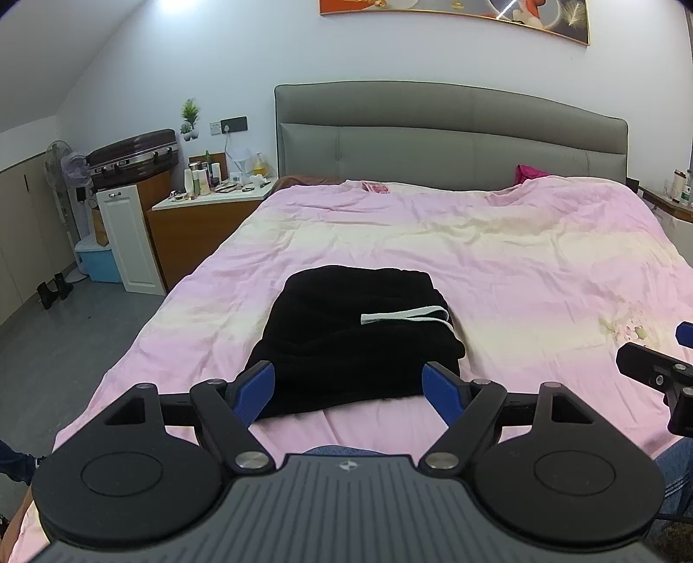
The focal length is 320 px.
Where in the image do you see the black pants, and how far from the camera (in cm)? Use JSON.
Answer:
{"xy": [347, 338], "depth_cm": 45.5}

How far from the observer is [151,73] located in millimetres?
1405

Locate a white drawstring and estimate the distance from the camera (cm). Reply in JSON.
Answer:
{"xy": [405, 315], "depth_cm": 50.8}

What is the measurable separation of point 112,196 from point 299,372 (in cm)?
177.0

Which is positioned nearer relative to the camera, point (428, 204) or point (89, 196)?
point (428, 204)

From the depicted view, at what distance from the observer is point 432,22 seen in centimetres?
117.2

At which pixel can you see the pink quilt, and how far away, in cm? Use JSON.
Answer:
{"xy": [477, 269], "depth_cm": 73.6}

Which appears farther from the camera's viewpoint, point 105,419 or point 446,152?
point 446,152

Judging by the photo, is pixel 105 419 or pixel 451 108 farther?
pixel 451 108

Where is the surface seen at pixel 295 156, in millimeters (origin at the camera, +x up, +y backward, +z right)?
(654, -1472, -264)

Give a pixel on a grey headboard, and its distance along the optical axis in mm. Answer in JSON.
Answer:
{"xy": [451, 139], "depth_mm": 1322}

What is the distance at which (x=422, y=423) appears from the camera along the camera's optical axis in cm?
39.2

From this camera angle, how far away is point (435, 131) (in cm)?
133.5

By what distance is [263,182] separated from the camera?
156.0 cm

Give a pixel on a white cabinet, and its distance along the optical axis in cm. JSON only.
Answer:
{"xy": [128, 234], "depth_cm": 154.5}

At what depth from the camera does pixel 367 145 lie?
1.387 meters

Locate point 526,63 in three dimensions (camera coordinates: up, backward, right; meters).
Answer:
(1.194, -1.189, 0.940)

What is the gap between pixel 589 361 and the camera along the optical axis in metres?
0.446

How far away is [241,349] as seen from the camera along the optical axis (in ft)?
1.668

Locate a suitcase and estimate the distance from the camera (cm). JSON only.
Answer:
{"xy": [134, 156], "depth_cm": 135.0}

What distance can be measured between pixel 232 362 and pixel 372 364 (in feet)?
0.734

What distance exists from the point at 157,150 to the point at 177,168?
0.255m

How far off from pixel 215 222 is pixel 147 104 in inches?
43.15
